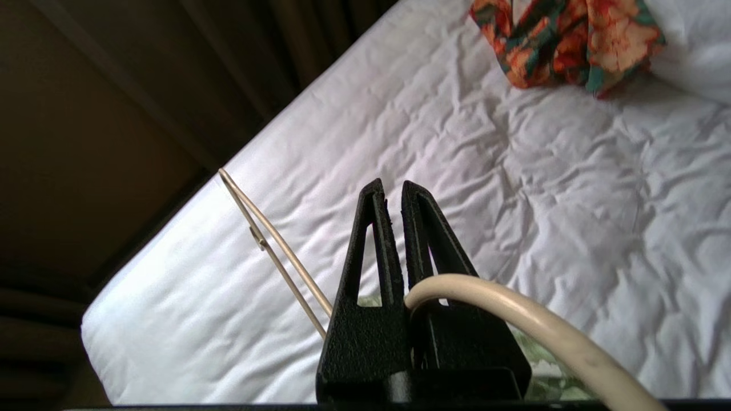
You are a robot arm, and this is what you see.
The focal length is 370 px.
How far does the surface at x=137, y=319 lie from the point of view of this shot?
I'd estimate 65.1 cm.
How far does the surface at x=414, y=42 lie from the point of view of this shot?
I'd estimate 83.5 cm.
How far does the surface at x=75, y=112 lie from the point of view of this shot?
I'd estimate 127.6 cm.
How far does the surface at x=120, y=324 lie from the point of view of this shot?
I'd estimate 65.8 cm.
